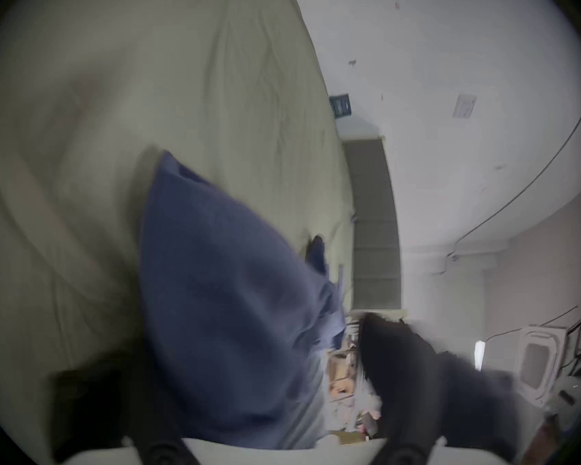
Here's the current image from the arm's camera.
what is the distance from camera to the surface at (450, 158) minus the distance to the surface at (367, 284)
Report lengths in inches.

Just about 13.1 inches.

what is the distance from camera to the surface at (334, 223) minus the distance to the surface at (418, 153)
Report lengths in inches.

Just about -33.4 inches.

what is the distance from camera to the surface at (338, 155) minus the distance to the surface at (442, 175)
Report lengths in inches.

Just about -33.6 inches.

